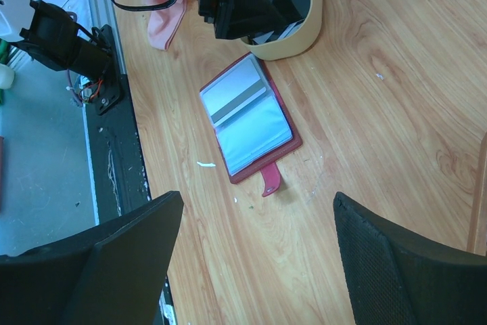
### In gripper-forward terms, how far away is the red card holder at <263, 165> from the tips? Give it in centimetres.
14.1 centimeters.

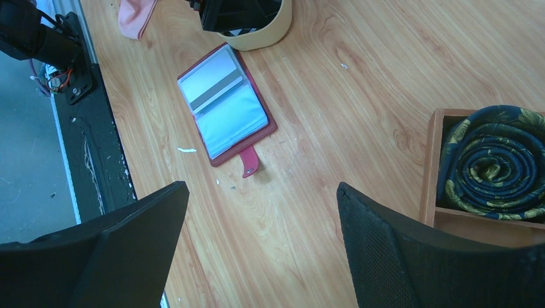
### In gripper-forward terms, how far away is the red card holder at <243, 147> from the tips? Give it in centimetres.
15.8 centimeters.

